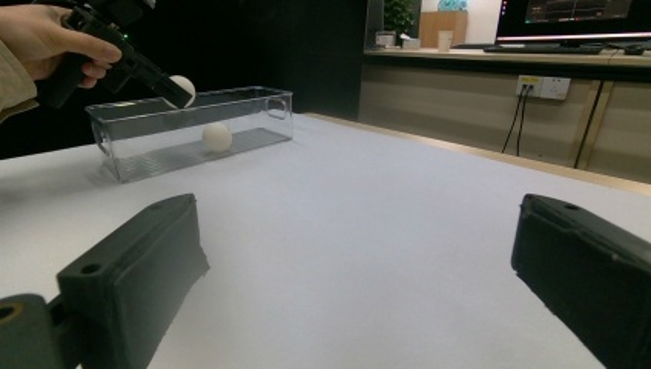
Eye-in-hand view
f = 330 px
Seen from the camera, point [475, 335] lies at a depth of 182 mm.
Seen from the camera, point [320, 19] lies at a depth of 1133 mm.
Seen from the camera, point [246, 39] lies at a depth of 955 mm.
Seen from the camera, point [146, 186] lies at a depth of 368 mm.
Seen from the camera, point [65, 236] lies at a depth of 280 mm.
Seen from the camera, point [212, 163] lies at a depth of 434 mm.
